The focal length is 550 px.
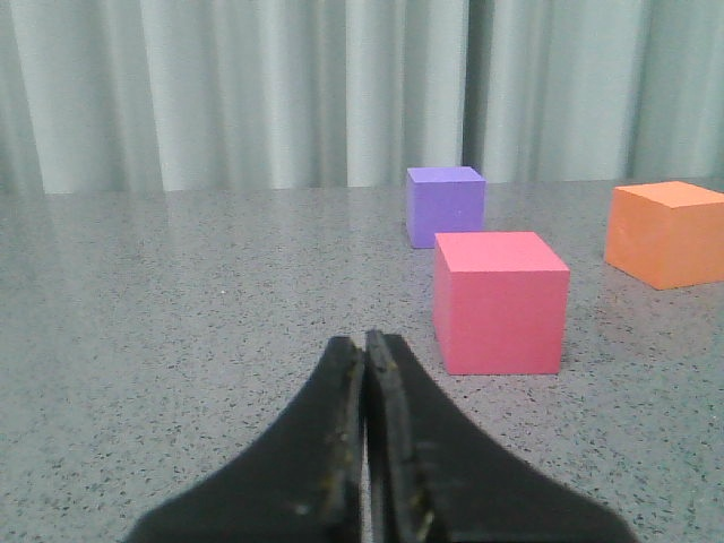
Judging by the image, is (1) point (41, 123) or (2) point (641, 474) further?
(1) point (41, 123)

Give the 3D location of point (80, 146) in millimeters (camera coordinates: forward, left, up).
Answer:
(670, 338, 120)

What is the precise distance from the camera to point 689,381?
11.40 inches

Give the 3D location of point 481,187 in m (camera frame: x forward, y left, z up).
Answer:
(0.467, -0.100, 0.050)

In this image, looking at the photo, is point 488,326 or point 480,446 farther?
point 488,326

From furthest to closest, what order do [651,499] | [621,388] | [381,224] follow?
[381,224], [621,388], [651,499]

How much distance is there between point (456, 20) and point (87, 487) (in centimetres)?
59.1

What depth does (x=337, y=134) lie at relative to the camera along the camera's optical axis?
69.5 cm

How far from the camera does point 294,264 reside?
1.483 feet

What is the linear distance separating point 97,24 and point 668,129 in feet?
2.299

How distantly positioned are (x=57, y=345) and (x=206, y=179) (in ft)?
1.283

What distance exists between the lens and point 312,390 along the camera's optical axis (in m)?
0.094

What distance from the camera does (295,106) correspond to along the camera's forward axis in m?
0.667

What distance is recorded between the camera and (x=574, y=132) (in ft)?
2.309

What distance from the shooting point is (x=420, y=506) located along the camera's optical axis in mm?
64

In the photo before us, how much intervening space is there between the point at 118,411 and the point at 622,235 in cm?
36.2

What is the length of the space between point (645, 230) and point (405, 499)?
0.388 meters

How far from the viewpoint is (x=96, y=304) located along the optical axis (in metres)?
0.385

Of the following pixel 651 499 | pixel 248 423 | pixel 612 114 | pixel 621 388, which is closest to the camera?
pixel 651 499

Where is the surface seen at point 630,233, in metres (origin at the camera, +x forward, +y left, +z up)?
(0.416, -0.199, 0.010)

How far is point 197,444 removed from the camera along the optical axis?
0.818 feet

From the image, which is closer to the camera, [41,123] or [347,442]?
[347,442]

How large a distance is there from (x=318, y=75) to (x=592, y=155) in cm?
35.9
